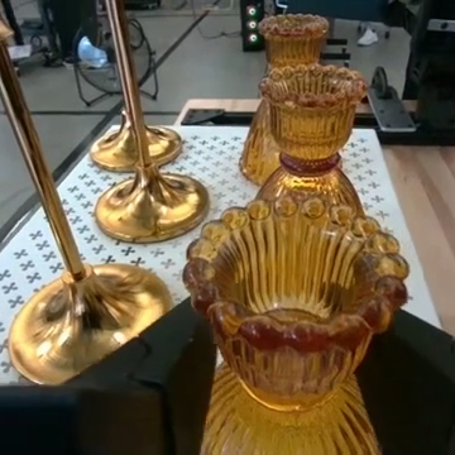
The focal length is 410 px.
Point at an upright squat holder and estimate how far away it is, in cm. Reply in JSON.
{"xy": [295, 297], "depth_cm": 10.4}
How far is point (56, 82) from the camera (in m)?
3.49
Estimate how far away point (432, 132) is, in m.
0.59
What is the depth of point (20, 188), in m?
2.17
